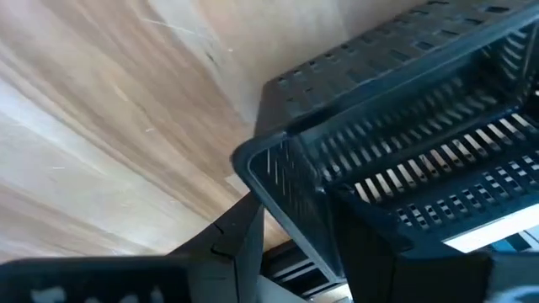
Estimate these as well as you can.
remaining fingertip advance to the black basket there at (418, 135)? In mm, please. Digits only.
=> 52
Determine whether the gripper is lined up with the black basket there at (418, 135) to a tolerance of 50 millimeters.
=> no
